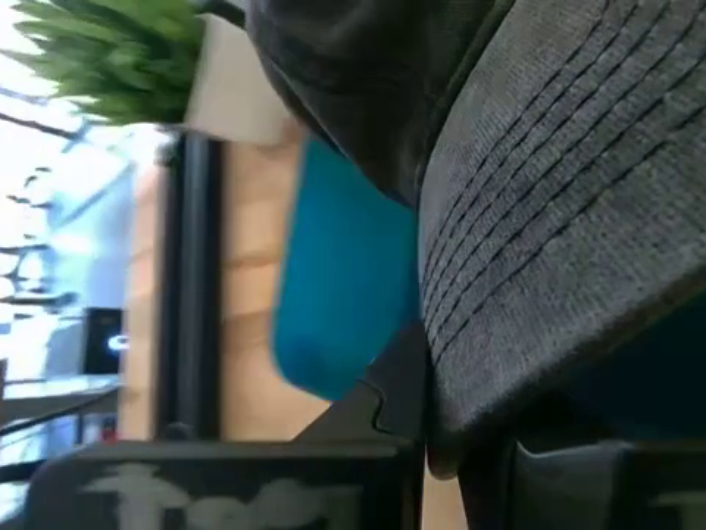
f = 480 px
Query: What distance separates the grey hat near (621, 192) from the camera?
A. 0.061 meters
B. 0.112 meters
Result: A. 0.061 meters
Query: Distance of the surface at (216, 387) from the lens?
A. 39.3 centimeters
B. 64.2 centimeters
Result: A. 39.3 centimeters
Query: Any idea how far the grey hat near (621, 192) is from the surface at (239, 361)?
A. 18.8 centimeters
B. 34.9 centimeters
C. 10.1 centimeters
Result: B. 34.9 centimeters
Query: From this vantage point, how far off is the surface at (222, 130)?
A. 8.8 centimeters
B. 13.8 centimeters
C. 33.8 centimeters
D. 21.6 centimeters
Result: C. 33.8 centimeters
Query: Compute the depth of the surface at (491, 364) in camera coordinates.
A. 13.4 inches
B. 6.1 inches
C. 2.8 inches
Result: C. 2.8 inches
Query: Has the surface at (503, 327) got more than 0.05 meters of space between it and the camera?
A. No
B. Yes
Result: B. Yes
